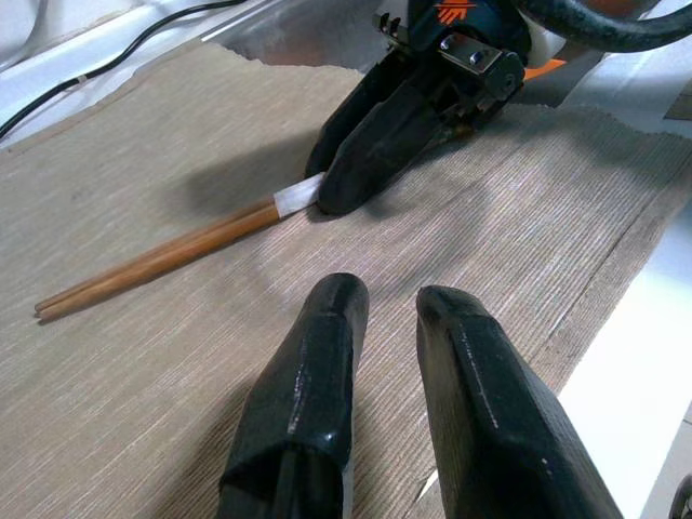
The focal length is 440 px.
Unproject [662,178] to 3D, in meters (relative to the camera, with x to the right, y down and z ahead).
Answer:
(0.123, -0.033, 0.168)

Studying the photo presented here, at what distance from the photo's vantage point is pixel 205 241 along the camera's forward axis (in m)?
0.19

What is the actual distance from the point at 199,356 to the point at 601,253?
0.15 m

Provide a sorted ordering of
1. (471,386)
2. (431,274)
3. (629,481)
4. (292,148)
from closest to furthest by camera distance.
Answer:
(471,386) → (629,481) → (431,274) → (292,148)

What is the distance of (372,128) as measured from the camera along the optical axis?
0.614 feet

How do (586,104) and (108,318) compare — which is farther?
(586,104)

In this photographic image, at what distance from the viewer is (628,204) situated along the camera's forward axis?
0.541 ft

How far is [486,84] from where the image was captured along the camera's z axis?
17.2 centimetres

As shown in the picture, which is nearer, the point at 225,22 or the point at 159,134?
the point at 159,134

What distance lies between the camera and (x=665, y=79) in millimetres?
205

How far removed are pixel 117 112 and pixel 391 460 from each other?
31.7cm

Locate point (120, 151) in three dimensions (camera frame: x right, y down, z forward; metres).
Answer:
(-0.145, -0.072, 0.277)

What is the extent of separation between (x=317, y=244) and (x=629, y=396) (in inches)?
4.73

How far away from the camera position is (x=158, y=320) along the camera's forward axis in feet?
0.56

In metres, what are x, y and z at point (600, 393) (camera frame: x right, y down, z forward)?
(0.072, 0.037, 0.124)

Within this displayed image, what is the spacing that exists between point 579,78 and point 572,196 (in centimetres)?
8.9

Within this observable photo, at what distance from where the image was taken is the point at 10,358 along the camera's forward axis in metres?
0.17

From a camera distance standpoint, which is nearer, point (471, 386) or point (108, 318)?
point (471, 386)

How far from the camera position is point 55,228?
23.4 centimetres

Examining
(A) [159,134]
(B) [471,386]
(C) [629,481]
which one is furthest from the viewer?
(A) [159,134]

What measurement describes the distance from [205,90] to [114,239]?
148 millimetres

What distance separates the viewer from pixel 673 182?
0.544 ft

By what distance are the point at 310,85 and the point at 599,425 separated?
24.5 cm
